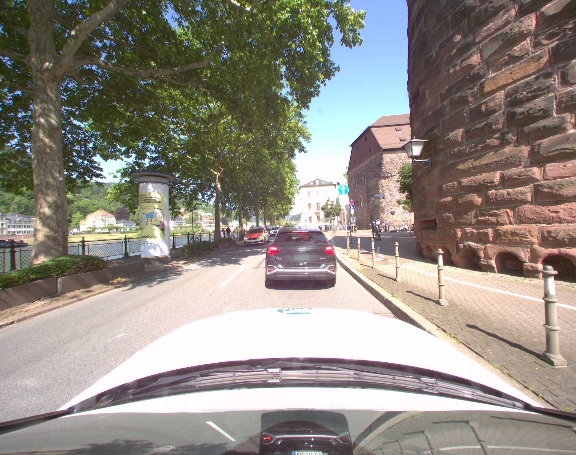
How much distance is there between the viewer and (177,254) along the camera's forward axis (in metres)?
13.7

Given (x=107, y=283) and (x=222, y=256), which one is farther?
(x=222, y=256)

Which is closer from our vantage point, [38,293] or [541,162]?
[541,162]

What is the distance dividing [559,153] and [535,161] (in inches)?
13.4

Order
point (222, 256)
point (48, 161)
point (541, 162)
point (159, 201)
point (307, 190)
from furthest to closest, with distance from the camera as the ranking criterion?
point (307, 190), point (222, 256), point (159, 201), point (48, 161), point (541, 162)

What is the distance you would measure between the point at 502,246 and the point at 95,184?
1814 centimetres

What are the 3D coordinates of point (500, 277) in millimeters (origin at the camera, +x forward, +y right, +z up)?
(4759, 4598, -1108)

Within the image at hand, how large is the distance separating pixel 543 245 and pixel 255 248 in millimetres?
13736

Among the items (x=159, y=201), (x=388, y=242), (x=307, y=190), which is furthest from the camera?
(x=307, y=190)

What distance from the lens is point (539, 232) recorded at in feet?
14.4

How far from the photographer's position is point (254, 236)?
18.7 m

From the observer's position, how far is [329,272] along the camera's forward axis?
197 inches

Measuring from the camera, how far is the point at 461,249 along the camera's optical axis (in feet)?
18.7

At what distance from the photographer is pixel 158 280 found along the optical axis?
22.9 ft

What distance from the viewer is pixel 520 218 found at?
4.62 metres

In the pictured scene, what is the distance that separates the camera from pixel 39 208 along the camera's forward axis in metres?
5.85

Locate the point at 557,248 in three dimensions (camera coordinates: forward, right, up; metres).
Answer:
(4.23, 5.20, -0.43)

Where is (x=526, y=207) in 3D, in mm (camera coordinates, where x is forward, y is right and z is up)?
(4538, 4935, 386)

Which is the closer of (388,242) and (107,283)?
(107,283)

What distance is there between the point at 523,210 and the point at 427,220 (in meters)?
2.83

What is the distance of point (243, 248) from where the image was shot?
16.6 meters

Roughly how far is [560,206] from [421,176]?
10.8ft

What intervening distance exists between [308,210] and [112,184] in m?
54.9
